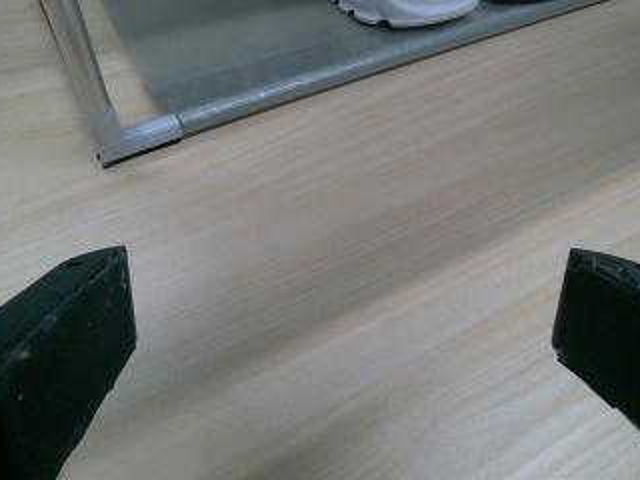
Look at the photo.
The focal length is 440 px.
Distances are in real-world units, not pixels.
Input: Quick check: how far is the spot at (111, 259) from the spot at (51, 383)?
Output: 0.025m
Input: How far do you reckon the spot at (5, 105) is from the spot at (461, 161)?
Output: 0.214m
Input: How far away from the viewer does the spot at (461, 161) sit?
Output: 0.211m
